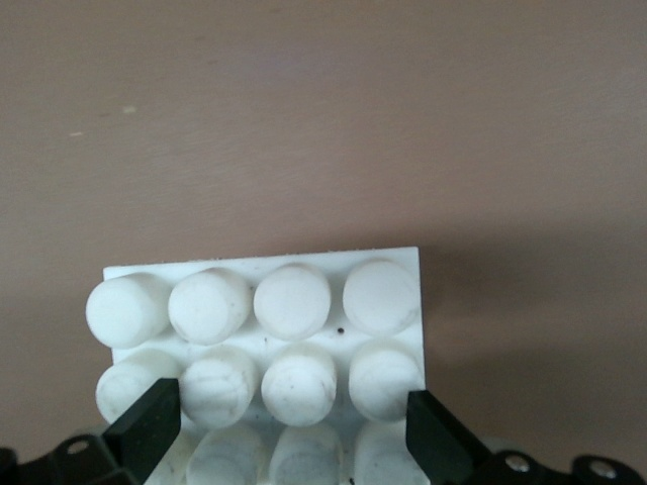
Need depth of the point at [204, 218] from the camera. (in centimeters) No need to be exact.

16 cm

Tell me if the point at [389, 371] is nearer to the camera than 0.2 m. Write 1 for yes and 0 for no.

1

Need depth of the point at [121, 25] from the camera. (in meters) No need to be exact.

0.16 m

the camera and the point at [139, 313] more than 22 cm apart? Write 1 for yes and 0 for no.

0

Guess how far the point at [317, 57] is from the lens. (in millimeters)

154 mm

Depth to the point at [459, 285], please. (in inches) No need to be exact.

6 in

